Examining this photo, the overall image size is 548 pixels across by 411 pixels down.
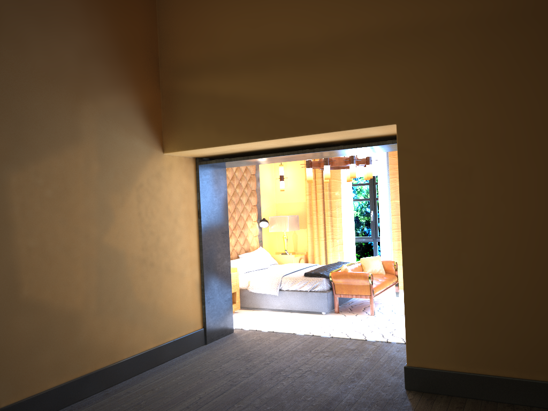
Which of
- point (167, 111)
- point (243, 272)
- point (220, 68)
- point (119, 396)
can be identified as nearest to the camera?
point (119, 396)

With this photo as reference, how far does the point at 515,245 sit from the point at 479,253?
260mm

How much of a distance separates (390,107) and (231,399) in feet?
9.01

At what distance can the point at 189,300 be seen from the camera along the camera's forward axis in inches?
212

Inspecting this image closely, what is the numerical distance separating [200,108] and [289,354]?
2.74 metres

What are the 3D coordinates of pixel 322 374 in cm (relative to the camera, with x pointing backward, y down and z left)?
(-439, 147, -45)

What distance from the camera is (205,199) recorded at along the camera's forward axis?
5645 mm

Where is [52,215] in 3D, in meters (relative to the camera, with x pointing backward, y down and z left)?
(-3.86, 0.00, 1.81)

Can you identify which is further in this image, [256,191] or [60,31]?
[256,191]

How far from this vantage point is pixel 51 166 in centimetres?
387

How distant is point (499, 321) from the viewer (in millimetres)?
3597

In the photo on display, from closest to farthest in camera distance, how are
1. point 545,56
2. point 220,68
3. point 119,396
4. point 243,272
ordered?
point 545,56 < point 119,396 < point 220,68 < point 243,272

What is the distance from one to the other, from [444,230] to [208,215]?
2883mm

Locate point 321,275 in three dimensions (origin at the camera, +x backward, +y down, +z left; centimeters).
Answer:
(-693, 87, -70)

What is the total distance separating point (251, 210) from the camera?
888cm

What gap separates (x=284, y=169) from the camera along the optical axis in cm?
976

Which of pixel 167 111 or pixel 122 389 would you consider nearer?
pixel 122 389

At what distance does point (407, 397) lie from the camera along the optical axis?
3779mm

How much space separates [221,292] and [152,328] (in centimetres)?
120

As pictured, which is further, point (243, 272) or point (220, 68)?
point (243, 272)

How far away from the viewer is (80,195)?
411 centimetres

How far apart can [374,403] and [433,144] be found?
6.84 feet

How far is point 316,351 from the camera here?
16.8 ft
